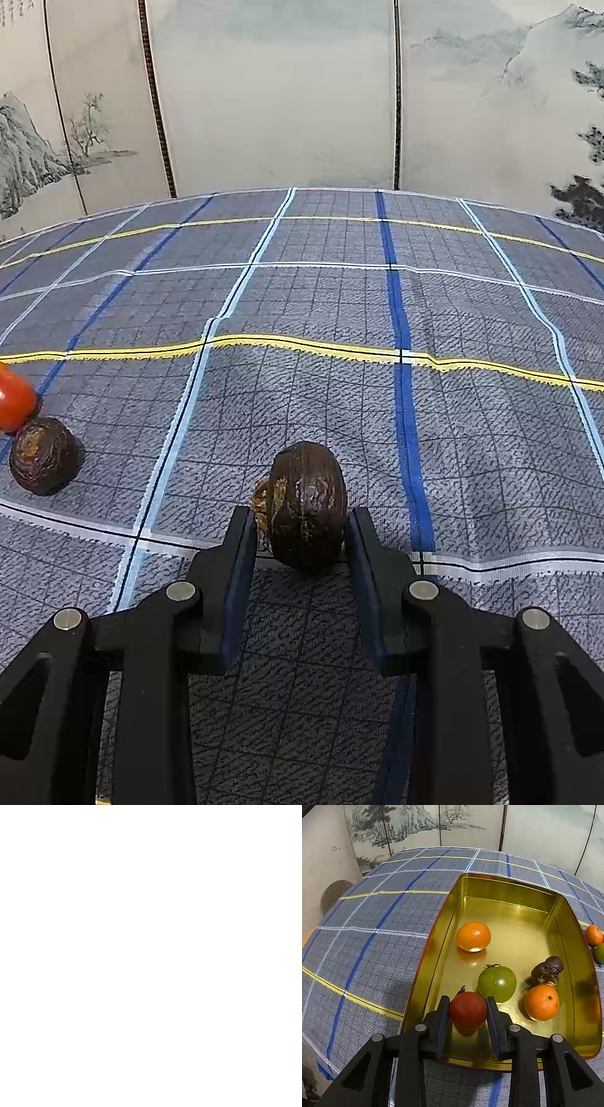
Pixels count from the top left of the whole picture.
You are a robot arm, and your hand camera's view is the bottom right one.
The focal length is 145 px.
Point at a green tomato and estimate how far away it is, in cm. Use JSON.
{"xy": [497, 983], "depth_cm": 12.5}
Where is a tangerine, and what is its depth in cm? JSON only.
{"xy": [473, 936], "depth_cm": 15.4}
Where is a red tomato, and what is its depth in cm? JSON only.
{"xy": [467, 1009], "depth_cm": 10.1}
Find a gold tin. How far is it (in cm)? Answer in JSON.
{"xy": [440, 934], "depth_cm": 15.5}
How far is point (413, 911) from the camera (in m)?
0.22
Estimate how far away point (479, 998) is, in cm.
11.0
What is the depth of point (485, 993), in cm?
13.0
